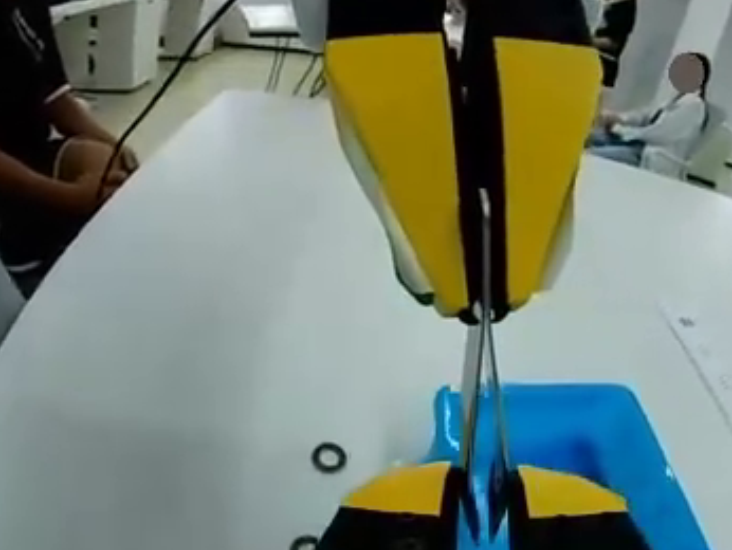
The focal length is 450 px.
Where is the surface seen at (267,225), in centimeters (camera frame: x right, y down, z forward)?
(-9.1, -4.4, 40.1)

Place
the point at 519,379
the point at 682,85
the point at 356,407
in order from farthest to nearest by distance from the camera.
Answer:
the point at 682,85
the point at 519,379
the point at 356,407

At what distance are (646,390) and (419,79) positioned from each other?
32.6cm

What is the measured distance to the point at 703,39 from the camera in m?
2.70

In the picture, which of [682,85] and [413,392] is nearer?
[413,392]

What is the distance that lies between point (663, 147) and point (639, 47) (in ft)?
8.61

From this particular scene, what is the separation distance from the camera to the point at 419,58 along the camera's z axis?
7.1cm

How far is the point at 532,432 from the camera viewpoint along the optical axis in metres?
0.24

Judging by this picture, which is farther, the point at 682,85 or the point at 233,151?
the point at 682,85

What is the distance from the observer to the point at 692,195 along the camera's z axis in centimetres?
69.6

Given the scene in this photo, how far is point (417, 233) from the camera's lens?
7.0 centimetres

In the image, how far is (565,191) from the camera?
66 mm

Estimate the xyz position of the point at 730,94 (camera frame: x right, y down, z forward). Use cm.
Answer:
(316.4, -168.7, 278.1)

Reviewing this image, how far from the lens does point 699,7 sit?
2704 mm

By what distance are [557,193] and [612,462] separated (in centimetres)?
22.9

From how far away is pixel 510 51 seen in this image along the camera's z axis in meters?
0.07

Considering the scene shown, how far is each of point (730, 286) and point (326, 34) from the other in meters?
0.60
